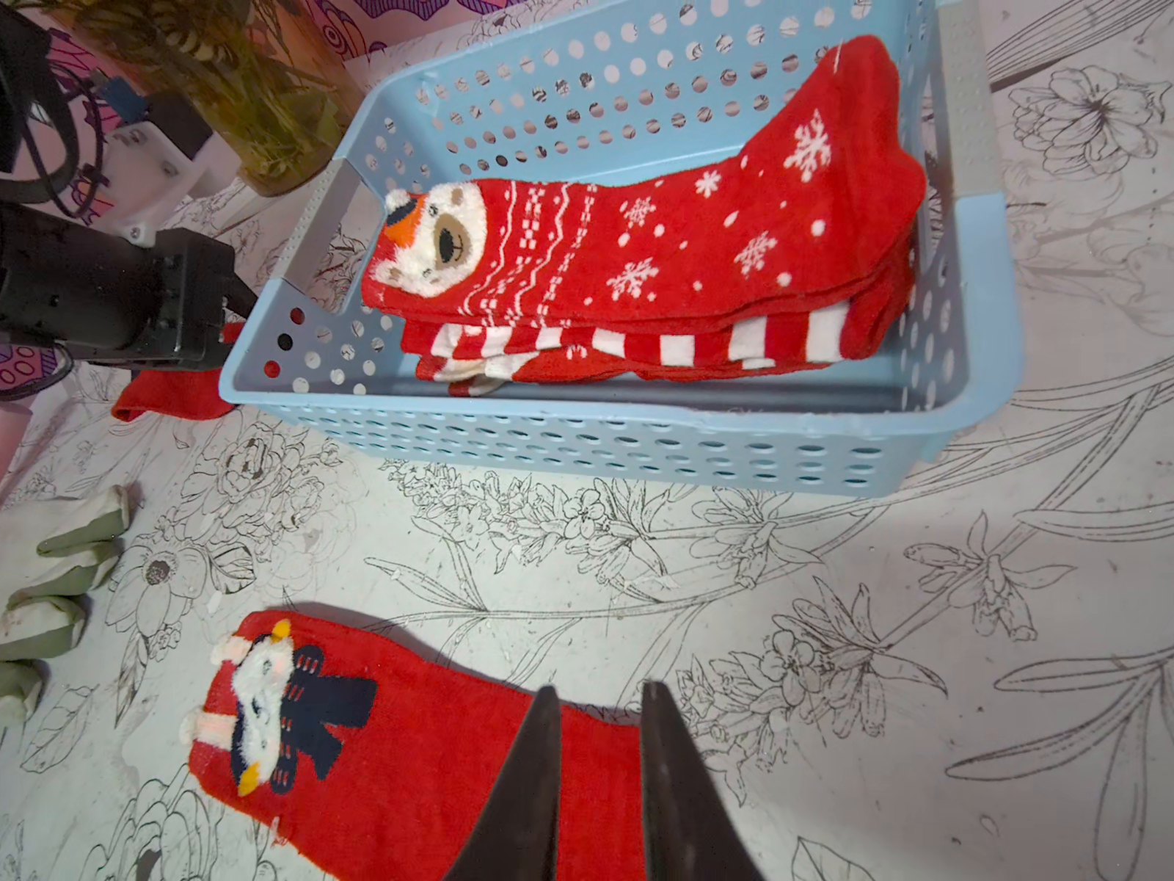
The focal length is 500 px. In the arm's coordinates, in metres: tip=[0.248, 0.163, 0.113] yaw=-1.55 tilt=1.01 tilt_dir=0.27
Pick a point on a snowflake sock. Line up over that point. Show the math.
Snowflake sock: pixel (668, 252)
Spot straight below the gripper: (704, 721)
Offset right in the image ≈ 0.011 m (as if seen from straight overhead; perspective puts the point's pixel left of the landing spot)
Offset up in the image ≈ 0.156 m
Image right, in the arm's axes = (cos(yaw), sin(yaw)) = (cos(-1.55), sin(-1.55)) = (0.021, -1.000)
Image up, in the arm's axes = (-sin(yaw), cos(yaw)) = (1.000, 0.021)
Move = offset right * image right + offset up * image up = 0.011 * (0.021, -1.000) + 0.156 * (1.000, 0.021) = (0.156, -0.008) m
Target = tip + move = (0.248, 0.163) + (0.156, -0.008) = (0.404, 0.155) m
Length of the move = sqrt(0.156^2 + (-0.008)^2) = 0.156 m
Lined up already (within 0.02 m)? 0.156 >= 0.02, so no
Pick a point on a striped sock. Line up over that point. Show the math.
Striped sock: pixel (668, 346)
Spot straight below the gripper: (704, 721)
Offset right in the image ≈ 0.005 m (as if seen from straight overhead; perspective puts the point's pixel left of the landing spot)
Offset up in the image ≈ 0.128 m
Image right, in the arm's axes = (cos(yaw), sin(yaw)) = (cos(-1.55), sin(-1.55)) = (0.021, -1.000)
Image up, in the arm's axes = (-sin(yaw), cos(yaw)) = (1.000, 0.021)
Move = offset right * image right + offset up * image up = 0.005 * (0.021, -1.000) + 0.128 * (1.000, 0.021) = (0.128, -0.002) m
Target = tip + move = (0.248, 0.163) + (0.128, -0.002) = (0.376, 0.161) m
Length of the move = sqrt(0.128^2 + (-0.002)^2) = 0.128 m
Lined up already (within 0.02 m)? 0.128 >= 0.02, so no
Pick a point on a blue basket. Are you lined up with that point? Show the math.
Blue basket: pixel (593, 425)
Spot straight below the gripper: (704, 721)
Offset right in the image ≈ -0.016 m
Offset up in the image ≈ 0.080 m
Image right, in the arm's axes = (cos(yaw), sin(yaw)) = (cos(-1.55), sin(-1.55)) = (0.021, -1.000)
Image up, in the arm's axes = (-sin(yaw), cos(yaw)) = (1.000, 0.021)
Move = offset right * image right + offset up * image up = -0.016 * (0.021, -1.000) + 0.080 * (1.000, 0.021) = (0.080, 0.018) m
Target = tip + move = (0.248, 0.163) + (0.080, 0.018) = (0.328, 0.181) m
Length of the move = sqrt(0.080^2 + 0.018^2) = 0.082 m
Lined up (within 0.02 m)? 0.082 >= 0.02, so no
